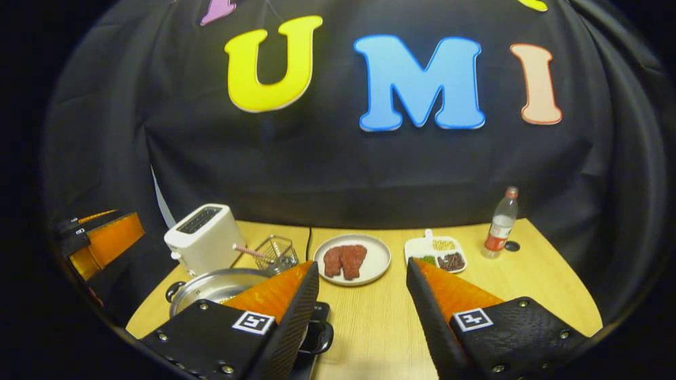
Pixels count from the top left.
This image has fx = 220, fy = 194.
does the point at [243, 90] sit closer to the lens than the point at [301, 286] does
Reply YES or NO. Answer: NO
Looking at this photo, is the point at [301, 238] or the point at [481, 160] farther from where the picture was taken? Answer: point at [301, 238]
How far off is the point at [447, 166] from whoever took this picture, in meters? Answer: 0.555
